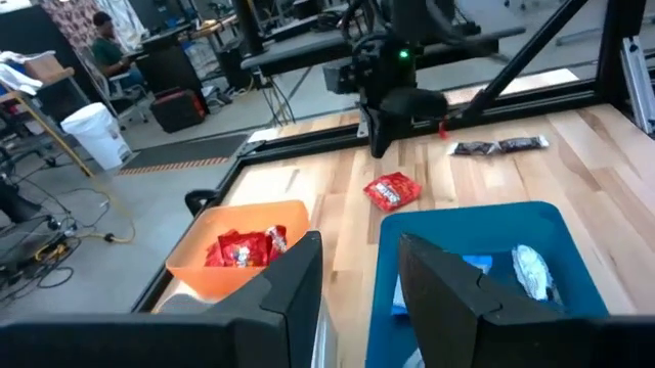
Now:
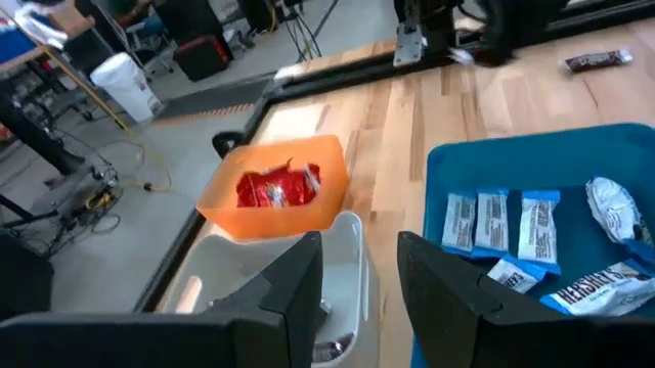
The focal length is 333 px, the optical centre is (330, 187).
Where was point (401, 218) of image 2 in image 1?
[359, 277]
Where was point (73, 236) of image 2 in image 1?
[14, 291]
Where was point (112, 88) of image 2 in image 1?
[82, 136]
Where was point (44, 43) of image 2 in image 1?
[16, 89]
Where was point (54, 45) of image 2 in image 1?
[26, 91]
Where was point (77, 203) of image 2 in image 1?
[25, 255]
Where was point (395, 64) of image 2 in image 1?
[359, 136]
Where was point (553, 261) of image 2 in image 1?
hidden
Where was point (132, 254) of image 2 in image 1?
[82, 311]
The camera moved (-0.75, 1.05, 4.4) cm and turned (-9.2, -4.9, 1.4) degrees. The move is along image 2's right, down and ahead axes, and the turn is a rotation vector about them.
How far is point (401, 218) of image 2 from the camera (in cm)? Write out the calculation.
Match in image 1: (359, 277)
Lens distortion: small
Corrected for the turn = (359, 277) rotated by (9.2, 4.9, -1.4) degrees = (388, 221)
Disparity in x = 388 − 401 = -13 px
Pixels from centre = 388 − 330 = 58 px
Depth = (focal length × move right − pixels from centre × move ahead) / disparity = (333 × (-0.75) − 58 × 4.4) / (-13) = (-249.75 − 255.2) / (-13) = -504.95 / (-13) = 38.8 cm
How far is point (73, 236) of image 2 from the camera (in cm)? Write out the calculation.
Match in image 1: (14, 291)
Lens distortion: small
Corrected for the turn = (14, 291) rotated by (9.2, 4.9, -1.4) degrees = (76, 236)
Disparity in x = 76 − 73 = 3 px, too small to triangulate
Depth ≈ 250.2 cm
